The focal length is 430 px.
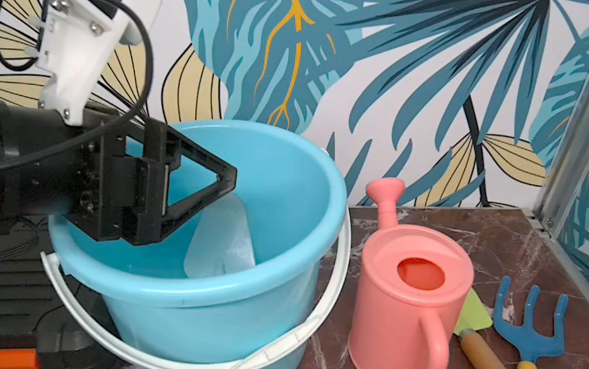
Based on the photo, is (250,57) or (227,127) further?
(250,57)

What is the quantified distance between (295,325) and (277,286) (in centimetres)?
7.8

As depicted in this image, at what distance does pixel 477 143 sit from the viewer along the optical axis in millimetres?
640

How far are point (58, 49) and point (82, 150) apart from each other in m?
0.059

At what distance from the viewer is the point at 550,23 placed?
56.7 cm

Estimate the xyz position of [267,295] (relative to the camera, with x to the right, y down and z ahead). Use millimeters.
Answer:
(-19, 70, 282)

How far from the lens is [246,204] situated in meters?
0.449

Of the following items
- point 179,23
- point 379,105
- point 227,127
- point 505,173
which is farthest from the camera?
point 505,173

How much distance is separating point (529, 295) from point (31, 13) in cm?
66.6

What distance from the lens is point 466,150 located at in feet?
2.116

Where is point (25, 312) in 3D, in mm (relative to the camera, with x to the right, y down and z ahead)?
(-231, 104, 360)

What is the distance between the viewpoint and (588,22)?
22.36 inches

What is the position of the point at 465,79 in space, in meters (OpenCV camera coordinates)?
(0.227, -0.126, 0.597)

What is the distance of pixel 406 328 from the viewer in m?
0.348

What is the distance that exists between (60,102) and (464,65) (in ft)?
1.637

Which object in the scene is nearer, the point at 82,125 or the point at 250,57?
the point at 82,125

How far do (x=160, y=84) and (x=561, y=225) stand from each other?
622 mm

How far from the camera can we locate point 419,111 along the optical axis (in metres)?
0.616

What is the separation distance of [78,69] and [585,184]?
0.657 meters

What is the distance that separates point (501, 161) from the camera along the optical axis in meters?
0.653

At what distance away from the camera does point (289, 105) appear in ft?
1.994

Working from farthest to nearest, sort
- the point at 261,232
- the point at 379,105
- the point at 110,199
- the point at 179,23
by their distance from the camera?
the point at 379,105
the point at 179,23
the point at 261,232
the point at 110,199

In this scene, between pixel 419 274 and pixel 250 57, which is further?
pixel 250 57
